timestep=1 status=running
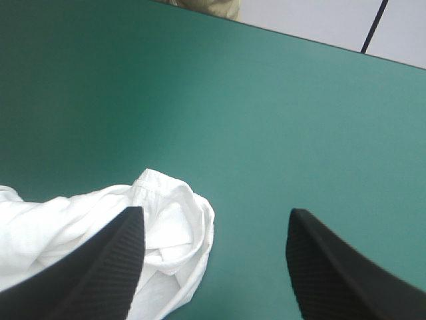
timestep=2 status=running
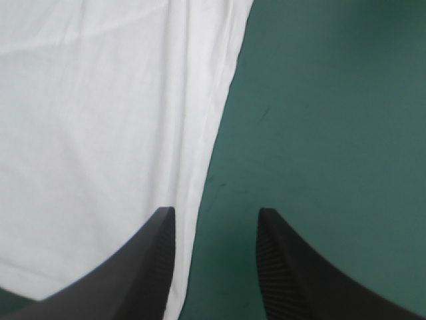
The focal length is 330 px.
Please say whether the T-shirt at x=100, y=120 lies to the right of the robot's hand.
No.
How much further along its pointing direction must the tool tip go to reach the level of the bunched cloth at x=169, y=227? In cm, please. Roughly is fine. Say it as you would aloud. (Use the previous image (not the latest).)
Fifteen centimetres.
